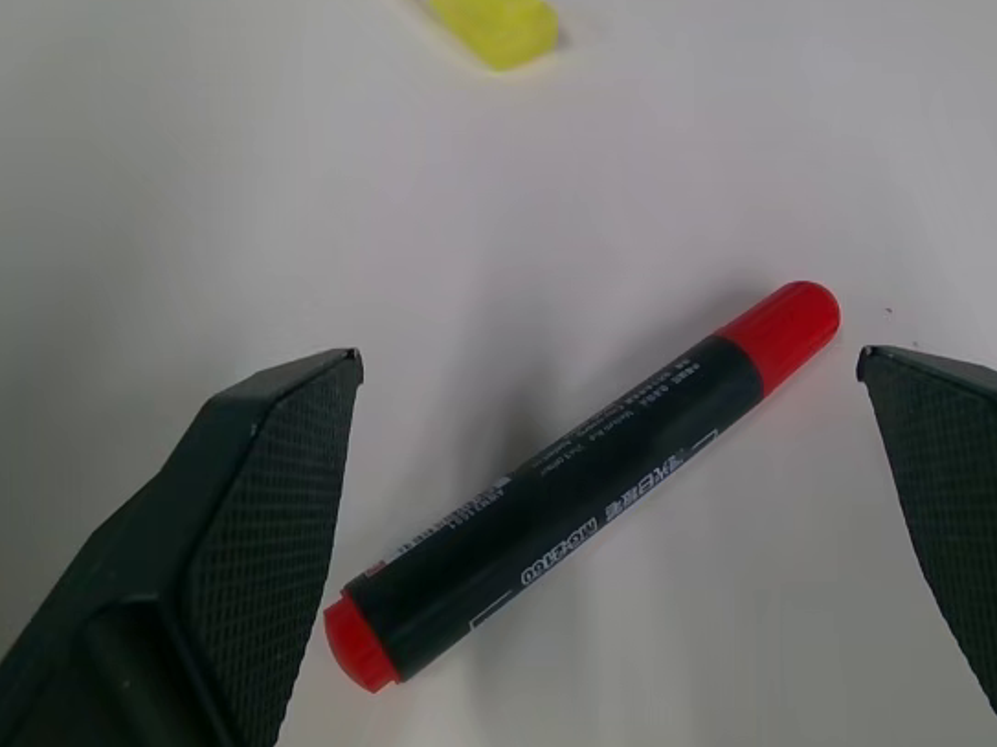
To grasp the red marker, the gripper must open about 0.017 m.
